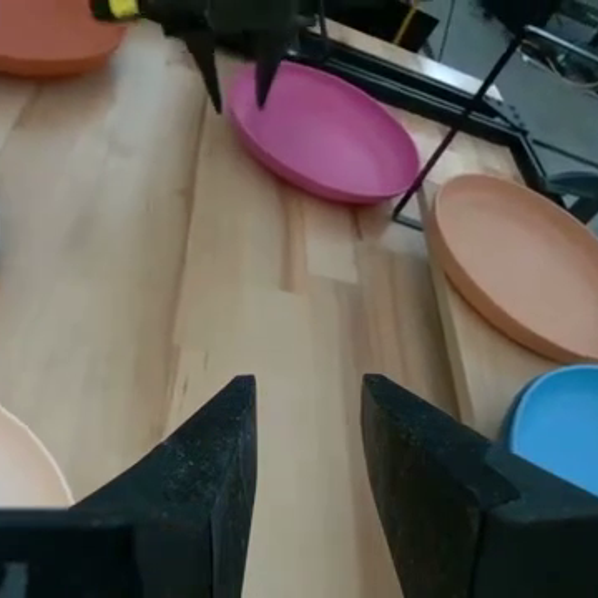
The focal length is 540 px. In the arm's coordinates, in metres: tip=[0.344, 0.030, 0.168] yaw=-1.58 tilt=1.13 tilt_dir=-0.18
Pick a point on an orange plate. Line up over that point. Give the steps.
Orange plate: at (530, 268)
Where the gripper would land: below the picture
Offset right in the picture ~ 0.264 m
Offset up in the picture ~ 0.255 m
Picture right, in the arm's axes = (cos(yaw), sin(yaw)) = (cos(-1.58), sin(-1.58)) = (-0.009, -1.000)
Picture up, in the arm's axes = (-sin(yaw), cos(yaw)) = (1.000, -0.009)
Move = offset right * picture right + offset up * picture up = 0.264 * (-0.009, -1.000) + 0.255 * (1.000, -0.009) = (0.253, -0.266) m
Target = tip + move = (0.344, 0.030) + (0.253, -0.266) = (0.597, -0.236) m
Length of the move = sqrt(0.253**2 + (-0.266)**2) = 0.367 m
Lined up before moving (within 0.02 m)? 0.367 >= 0.02, so no
